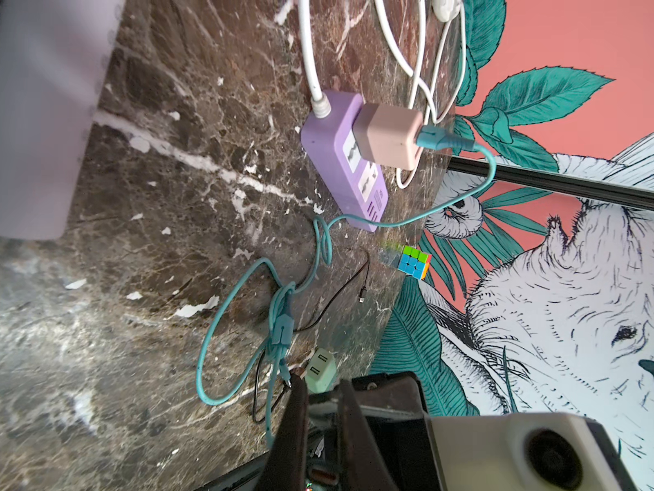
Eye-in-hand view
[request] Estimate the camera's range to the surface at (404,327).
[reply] 79.8 centimeters
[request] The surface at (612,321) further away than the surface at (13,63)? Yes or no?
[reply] Yes
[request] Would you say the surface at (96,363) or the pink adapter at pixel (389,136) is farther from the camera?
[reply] The pink adapter at pixel (389,136)
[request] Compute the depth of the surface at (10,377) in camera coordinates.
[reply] 10.6 centimeters
